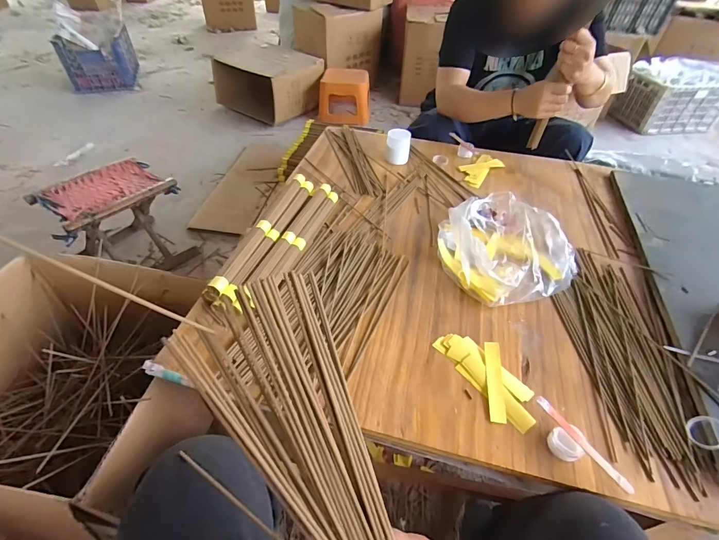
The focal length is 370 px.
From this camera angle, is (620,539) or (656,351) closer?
(620,539)

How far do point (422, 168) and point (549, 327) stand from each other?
1.538 ft

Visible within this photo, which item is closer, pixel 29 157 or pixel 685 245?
pixel 685 245

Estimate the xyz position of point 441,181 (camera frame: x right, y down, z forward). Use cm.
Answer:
(18.7, -20.1, 83.9)

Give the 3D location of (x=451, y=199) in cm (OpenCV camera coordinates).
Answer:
(19.7, -15.1, 79.2)

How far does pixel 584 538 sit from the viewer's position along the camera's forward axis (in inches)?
14.12

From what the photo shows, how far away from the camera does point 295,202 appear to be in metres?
0.70

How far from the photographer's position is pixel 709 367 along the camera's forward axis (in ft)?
1.64

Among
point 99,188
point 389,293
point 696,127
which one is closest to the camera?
point 389,293

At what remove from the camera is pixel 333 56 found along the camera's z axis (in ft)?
6.60

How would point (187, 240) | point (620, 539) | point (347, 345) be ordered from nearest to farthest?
point (620, 539) → point (347, 345) → point (187, 240)

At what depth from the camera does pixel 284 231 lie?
65.2 cm

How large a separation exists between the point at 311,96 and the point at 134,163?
1.08 meters

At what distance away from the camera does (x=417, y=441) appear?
446 millimetres

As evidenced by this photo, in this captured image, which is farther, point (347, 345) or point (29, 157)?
point (29, 157)

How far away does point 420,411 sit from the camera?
18.45 inches

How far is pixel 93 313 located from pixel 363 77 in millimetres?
1714

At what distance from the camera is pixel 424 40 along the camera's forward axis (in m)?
1.91

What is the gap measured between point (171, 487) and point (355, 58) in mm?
2224

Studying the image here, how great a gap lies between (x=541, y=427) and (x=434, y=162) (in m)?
0.63

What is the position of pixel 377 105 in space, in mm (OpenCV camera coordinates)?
(103, -953, 2144)

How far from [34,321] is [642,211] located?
124.5cm

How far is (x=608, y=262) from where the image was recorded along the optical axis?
661 millimetres
